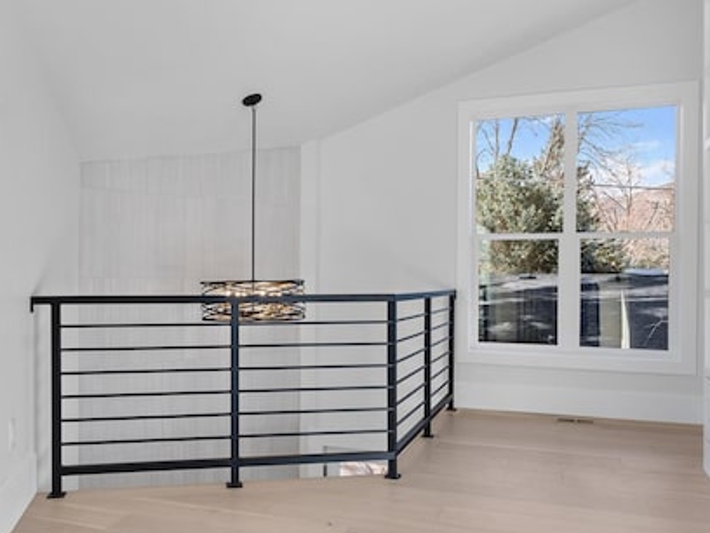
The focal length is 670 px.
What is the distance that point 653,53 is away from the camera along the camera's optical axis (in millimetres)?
4415

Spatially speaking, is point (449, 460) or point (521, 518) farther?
point (449, 460)

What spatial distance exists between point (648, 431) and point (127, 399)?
125 inches

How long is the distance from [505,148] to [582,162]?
503 mm

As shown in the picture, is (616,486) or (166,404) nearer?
(616,486)

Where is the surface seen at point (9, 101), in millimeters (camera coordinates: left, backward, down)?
(1232, -2331, -587)

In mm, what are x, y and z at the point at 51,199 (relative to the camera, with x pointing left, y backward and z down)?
(1400, -3015, -309)

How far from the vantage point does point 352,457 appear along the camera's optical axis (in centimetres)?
313

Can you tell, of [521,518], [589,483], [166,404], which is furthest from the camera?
[166,404]

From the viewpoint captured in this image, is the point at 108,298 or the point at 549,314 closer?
the point at 108,298

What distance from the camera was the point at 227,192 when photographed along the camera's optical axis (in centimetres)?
468

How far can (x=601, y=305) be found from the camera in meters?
4.57

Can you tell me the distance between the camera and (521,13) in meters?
4.05

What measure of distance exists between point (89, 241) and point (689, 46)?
12.7 ft

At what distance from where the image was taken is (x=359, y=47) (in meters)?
3.85

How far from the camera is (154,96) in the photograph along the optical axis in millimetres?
3573

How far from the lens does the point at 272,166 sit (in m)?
4.88

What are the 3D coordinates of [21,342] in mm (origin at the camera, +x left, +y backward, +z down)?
(1288, -2503, 292)

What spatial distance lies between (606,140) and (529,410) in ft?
6.06

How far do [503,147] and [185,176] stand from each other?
219 cm

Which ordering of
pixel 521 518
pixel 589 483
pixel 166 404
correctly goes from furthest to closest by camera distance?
pixel 166 404 → pixel 589 483 → pixel 521 518

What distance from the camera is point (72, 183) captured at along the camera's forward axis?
3580 millimetres

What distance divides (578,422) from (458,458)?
1287 mm
